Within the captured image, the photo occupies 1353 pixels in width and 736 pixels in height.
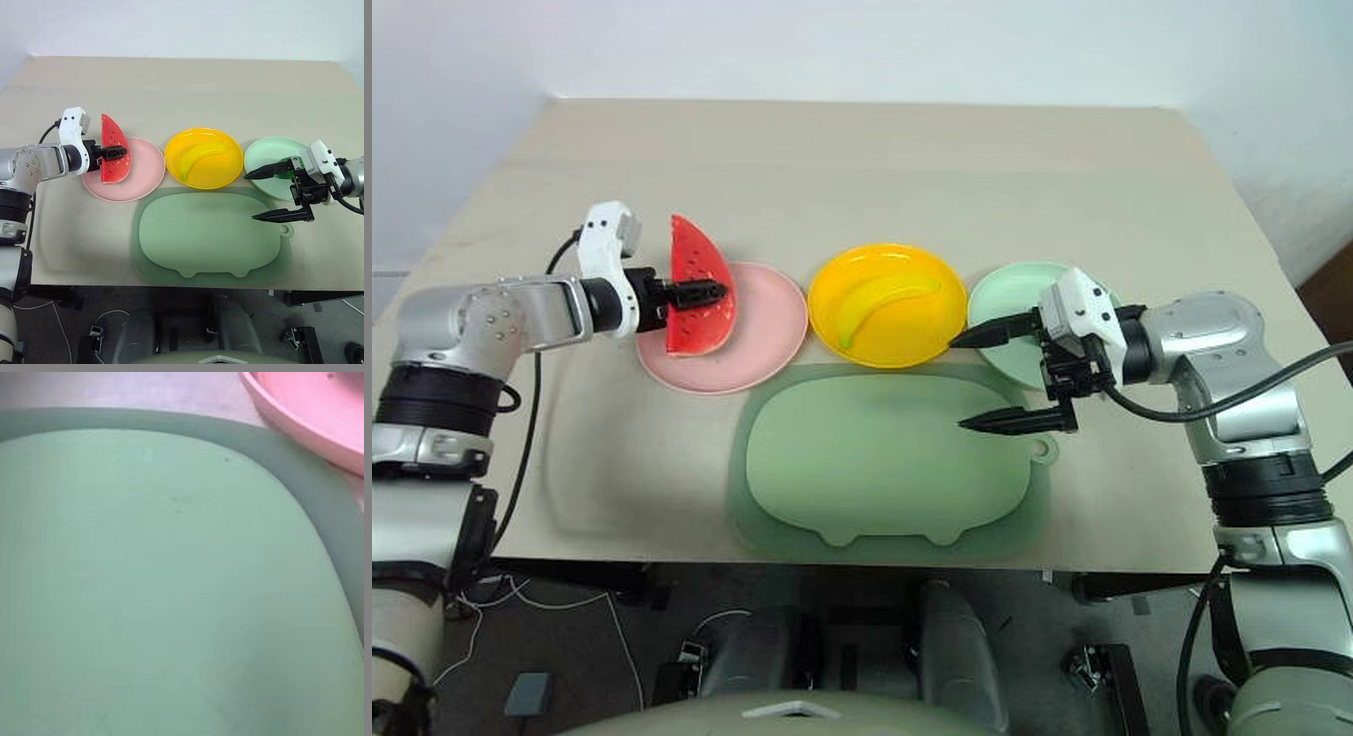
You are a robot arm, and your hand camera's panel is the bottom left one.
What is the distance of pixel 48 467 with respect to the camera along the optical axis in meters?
0.300

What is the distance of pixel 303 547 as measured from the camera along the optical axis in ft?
0.896

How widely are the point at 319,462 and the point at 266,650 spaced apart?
107mm

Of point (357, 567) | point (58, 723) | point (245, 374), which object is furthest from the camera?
point (245, 374)

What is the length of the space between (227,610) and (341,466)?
0.093 m

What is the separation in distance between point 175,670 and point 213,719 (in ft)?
0.073

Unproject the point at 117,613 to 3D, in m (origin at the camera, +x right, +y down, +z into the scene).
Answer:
(-0.023, 0.021, 0.245)

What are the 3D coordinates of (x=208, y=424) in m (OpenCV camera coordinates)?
(0.012, -0.060, 0.331)

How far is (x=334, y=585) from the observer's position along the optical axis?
26.0 centimetres

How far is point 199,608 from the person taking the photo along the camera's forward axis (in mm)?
250

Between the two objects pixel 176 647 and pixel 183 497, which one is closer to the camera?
pixel 176 647

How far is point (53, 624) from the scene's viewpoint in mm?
240

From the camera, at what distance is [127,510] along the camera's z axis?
0.928 feet

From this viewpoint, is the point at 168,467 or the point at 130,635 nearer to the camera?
the point at 130,635

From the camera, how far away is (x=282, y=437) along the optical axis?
0.322m

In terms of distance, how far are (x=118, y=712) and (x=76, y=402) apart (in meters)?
0.177

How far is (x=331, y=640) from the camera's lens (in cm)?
24.2

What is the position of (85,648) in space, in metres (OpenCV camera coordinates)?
(-0.033, 0.033, 0.234)

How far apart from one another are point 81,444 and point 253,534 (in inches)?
3.58

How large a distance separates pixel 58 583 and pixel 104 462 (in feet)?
0.238

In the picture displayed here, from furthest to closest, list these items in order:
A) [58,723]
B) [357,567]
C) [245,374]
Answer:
[245,374] → [357,567] → [58,723]

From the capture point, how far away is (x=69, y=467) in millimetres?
301
